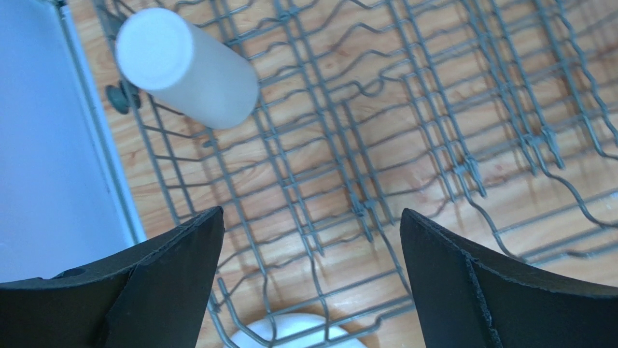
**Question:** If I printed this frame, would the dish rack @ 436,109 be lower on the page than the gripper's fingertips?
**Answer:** no

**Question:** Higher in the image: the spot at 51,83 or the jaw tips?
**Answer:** the spot at 51,83

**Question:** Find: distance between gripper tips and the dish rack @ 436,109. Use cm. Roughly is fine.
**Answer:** 26 cm

